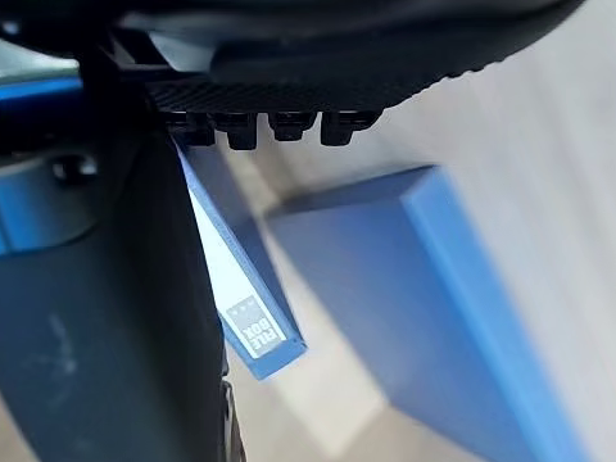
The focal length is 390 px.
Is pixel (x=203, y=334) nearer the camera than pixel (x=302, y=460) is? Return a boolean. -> True
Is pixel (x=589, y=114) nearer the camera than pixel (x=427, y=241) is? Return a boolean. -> True
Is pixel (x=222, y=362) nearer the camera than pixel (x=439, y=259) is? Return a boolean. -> True
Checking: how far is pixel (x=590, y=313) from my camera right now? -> Pixel (x=590, y=313) sits about 24.6 centimetres away.
